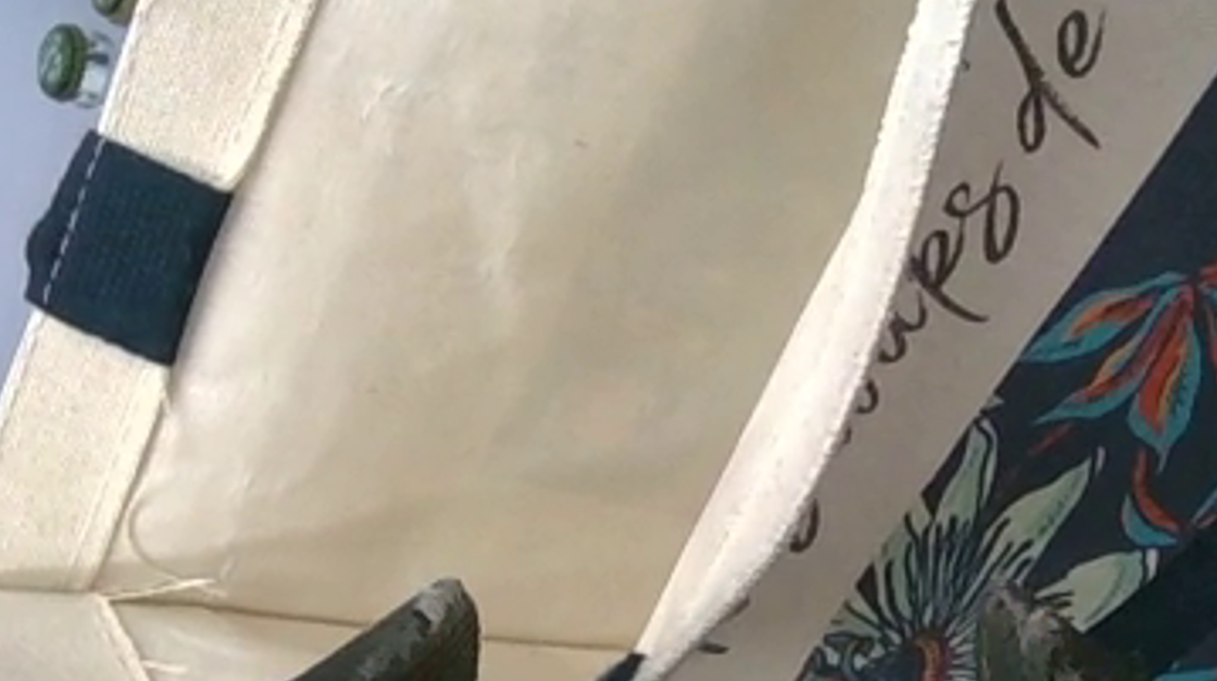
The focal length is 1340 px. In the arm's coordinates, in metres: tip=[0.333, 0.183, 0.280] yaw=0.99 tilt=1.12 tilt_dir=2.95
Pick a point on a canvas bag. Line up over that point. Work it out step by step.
Canvas bag: pixel (571, 384)
Going straight down, the gripper lands at: (1195, 595)
Gap right in the image ≈ -0.134 m
Gap up in the image ≈ 0.050 m
Image right, in the arm's axes = (cos(yaw), sin(yaw)) = (cos(0.99), sin(0.99)) = (0.549, 0.836)
Image up, in the arm's axes = (-sin(yaw), cos(yaw)) = (-0.836, 0.549)
Move = gap right × image right + gap up × image up = -0.134 × (0.549, 0.836) + 0.050 × (-0.836, 0.549) = (-0.115, -0.085) m
New position = tip + move = (0.333, 0.183) + (-0.115, -0.085) = (0.218, 0.098) m
Distance to move = √((-0.115)² + (-0.085)²) = 0.143 m
Already lined up (within 0.02 m)? 0.143 ≥ 0.02, so no
